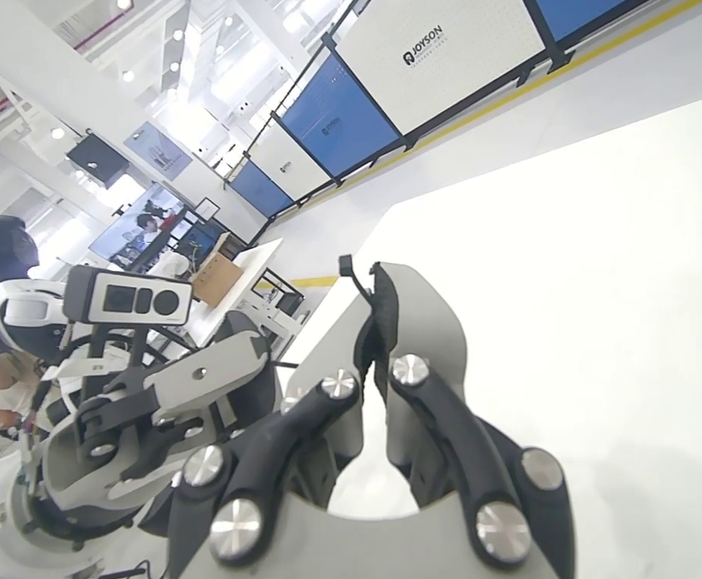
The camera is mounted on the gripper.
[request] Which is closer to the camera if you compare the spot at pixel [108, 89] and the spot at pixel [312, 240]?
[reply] spot at pixel [312, 240]
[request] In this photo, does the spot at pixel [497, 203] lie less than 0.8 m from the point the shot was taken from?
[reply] Yes
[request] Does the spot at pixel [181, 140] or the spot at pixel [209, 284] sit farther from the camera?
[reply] spot at pixel [181, 140]
